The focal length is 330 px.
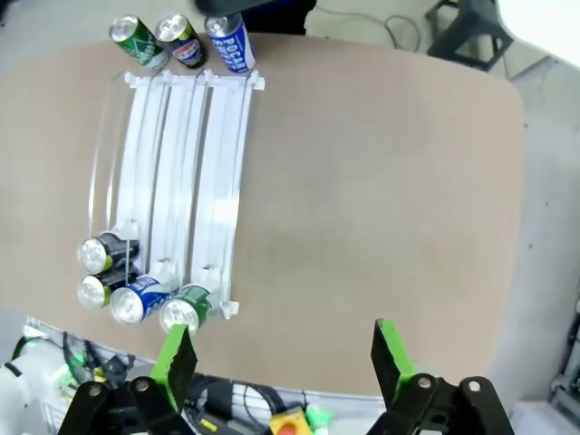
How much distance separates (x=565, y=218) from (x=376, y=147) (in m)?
1.583

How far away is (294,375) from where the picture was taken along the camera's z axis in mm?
523

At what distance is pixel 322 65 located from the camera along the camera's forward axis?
0.491m

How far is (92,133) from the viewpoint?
519 millimetres

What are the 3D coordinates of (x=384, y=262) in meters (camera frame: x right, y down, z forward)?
(0.148, 0.057, 0.504)

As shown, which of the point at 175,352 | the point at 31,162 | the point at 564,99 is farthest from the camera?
the point at 564,99

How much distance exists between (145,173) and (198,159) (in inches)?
3.77

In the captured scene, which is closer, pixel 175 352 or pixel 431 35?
pixel 175 352

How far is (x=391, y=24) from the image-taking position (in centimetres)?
133.8

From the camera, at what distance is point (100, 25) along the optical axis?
1408 mm

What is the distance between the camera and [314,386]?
0.523 m

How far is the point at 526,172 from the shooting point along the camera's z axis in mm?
1333

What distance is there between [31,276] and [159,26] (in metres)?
0.563

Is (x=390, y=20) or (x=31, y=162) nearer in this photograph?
(x=31, y=162)

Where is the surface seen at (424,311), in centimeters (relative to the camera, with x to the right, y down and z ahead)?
(22.2, 14.1, 50.6)

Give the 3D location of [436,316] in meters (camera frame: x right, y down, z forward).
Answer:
(0.245, 0.152, 0.505)

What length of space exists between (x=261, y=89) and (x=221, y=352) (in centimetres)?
44.2

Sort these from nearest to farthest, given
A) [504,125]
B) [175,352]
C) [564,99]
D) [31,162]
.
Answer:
[175,352] → [504,125] → [31,162] → [564,99]

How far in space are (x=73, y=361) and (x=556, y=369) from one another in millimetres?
2323

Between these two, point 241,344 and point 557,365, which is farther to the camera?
point 557,365

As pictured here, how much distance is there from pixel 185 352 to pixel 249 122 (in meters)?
0.440

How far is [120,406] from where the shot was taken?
8.0cm

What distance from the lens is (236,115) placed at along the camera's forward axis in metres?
0.496
